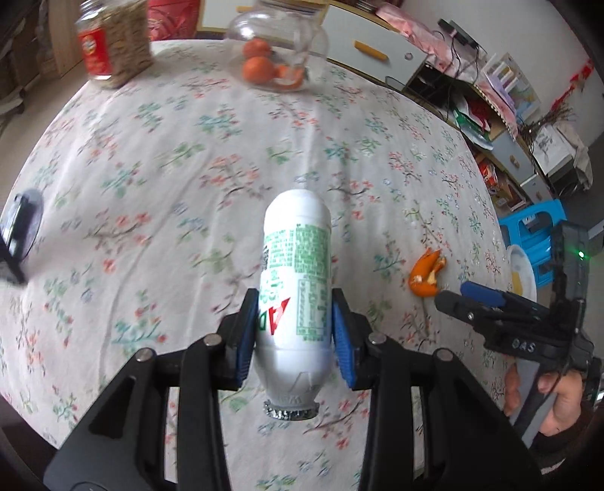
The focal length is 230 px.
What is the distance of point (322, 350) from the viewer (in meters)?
0.088

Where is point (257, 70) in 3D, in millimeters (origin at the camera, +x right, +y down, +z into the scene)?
(-42, -192, 214)

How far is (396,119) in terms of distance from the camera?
312 millimetres

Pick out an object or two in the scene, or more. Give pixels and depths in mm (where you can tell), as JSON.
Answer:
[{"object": "white plastic drink bottle", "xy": [296, 271], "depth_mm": 102}, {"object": "blue stool", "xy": [535, 226]}, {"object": "peel", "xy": [426, 273], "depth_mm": 191}, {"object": "white plate", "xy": [523, 271]}]

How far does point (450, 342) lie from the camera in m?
0.188

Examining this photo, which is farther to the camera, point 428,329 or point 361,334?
point 428,329

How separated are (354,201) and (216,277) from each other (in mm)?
141

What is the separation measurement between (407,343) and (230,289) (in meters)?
0.158

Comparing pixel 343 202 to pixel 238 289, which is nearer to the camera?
pixel 238 289

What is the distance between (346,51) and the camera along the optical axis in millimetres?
567

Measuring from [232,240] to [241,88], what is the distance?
0.626 ft

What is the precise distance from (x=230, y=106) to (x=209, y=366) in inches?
9.44

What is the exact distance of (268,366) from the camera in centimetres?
8.5

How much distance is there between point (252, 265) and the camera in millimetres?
160

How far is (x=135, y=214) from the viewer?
0.479ft

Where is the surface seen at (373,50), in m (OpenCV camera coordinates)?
(0.258, -0.602, 0.534)

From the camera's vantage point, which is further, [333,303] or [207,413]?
[333,303]

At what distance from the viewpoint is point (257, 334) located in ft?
0.311
